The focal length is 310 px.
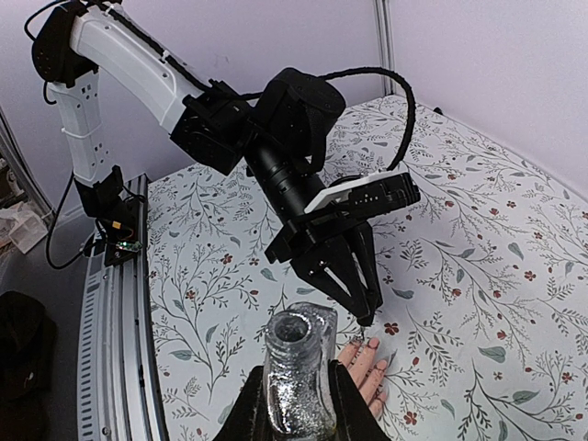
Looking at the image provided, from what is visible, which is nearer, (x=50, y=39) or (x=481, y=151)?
(x=50, y=39)

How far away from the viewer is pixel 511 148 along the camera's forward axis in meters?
0.54

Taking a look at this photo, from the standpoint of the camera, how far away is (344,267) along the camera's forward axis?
26.6 cm

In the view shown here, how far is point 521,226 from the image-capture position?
0.38m

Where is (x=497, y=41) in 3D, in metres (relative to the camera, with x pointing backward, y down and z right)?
(-0.452, -0.343, 0.393)

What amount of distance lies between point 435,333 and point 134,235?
0.51 meters

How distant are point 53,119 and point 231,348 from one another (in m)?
0.67

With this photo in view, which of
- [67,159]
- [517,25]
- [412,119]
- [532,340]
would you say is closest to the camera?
[412,119]

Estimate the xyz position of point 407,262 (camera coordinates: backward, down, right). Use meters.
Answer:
(-0.385, 0.056, 0.145)

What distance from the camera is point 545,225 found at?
1.206ft

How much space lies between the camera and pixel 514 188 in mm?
439

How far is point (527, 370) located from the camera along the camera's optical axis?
23.8cm

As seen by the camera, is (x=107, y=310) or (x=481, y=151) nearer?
(x=107, y=310)

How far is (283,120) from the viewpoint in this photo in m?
0.27

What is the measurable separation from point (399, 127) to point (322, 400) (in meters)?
0.68

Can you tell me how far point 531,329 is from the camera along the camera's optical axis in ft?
0.88

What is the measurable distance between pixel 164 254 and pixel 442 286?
422 millimetres
